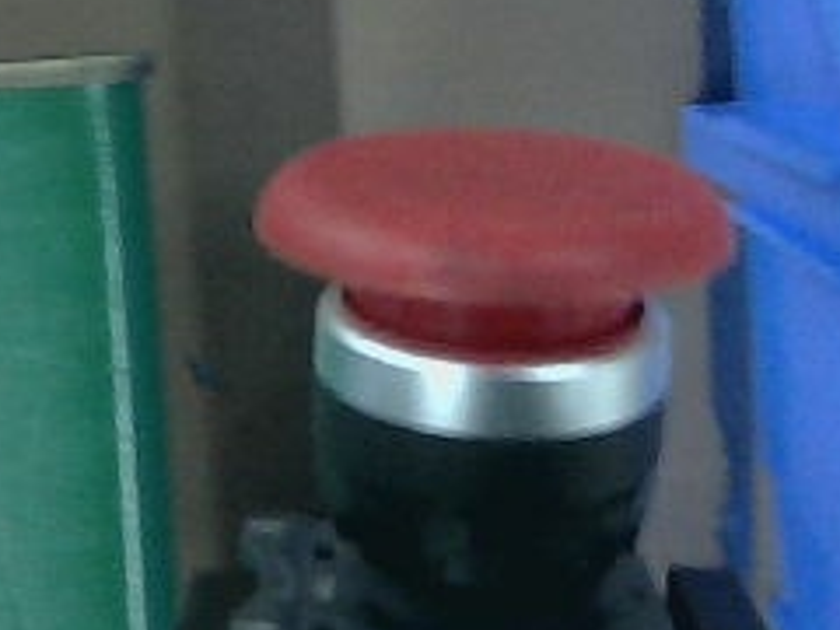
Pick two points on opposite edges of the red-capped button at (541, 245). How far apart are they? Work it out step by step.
Physical size: about 4.1 cm
Edge pixels: (267, 245), (729, 245)
Size in the image = 729 - 267 = 462 px
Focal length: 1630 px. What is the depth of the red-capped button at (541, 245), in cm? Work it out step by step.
Depth = focal length * physical size / size in the image = 1630 * 4.1 / 462 = 14.5 cm
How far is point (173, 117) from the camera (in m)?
0.377
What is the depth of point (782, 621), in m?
0.373
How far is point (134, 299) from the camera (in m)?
0.314
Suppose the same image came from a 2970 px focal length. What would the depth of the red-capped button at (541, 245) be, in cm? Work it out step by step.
Depth = focal length * physical size / size in the image = 2970 * 4.1 / 462 = 26.4 cm
